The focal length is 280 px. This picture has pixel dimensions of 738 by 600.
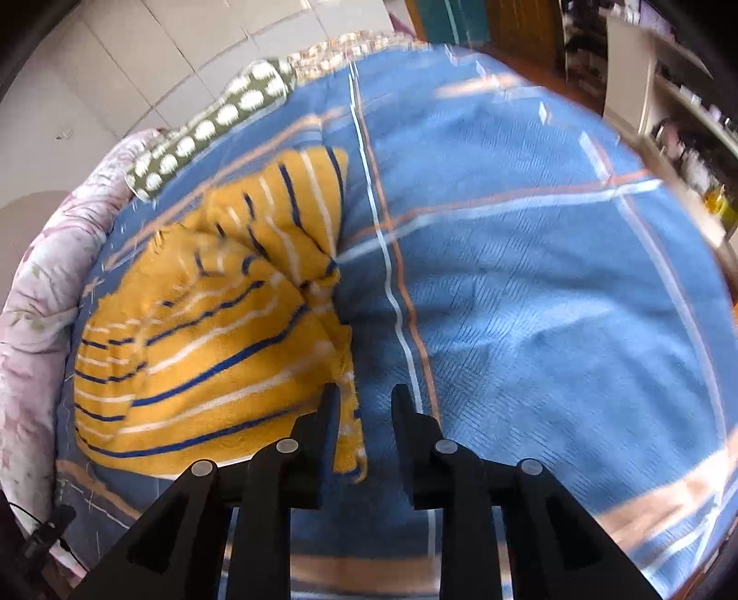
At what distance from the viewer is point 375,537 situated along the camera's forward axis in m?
0.102

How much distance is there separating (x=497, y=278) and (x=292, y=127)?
31.9 cm

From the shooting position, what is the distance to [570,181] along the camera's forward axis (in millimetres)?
135

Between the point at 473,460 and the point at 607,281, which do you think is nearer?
the point at 473,460

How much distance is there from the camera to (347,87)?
0.306 metres

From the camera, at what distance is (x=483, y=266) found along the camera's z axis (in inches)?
5.33

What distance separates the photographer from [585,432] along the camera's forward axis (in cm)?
8.8

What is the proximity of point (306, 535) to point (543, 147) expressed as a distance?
0.952ft

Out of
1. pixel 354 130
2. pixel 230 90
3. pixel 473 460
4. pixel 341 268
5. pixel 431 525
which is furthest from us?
pixel 230 90

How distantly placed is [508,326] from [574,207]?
0.312 feet

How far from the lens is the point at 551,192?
13.9cm

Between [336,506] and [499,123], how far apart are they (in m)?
0.286

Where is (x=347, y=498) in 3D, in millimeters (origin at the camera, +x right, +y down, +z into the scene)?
(-8, 86, 116)

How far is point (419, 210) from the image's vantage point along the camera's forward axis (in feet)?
0.557

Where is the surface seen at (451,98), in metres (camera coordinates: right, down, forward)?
(0.087, -0.219, 0.211)

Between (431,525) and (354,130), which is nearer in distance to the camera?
(431,525)

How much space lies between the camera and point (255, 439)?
0.413ft

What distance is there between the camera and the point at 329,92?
0.313m

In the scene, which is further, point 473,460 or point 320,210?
point 320,210

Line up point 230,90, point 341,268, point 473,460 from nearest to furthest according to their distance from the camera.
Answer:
point 473,460 → point 341,268 → point 230,90

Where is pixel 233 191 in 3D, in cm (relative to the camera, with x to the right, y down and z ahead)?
(-13.3, -12.9, 24.7)

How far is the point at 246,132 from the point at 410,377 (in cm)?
46.6

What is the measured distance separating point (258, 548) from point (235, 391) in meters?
0.107
